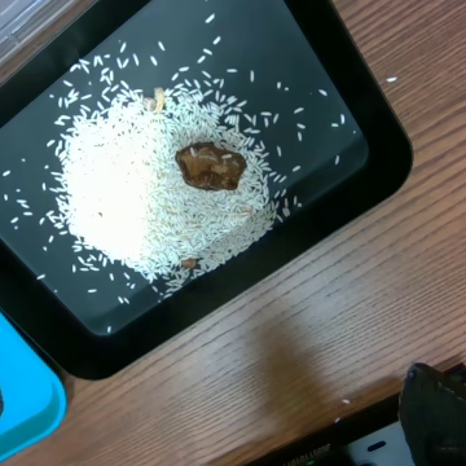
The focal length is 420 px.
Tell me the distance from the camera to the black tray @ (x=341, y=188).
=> 291 millimeters
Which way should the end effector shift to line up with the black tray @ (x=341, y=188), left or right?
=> right
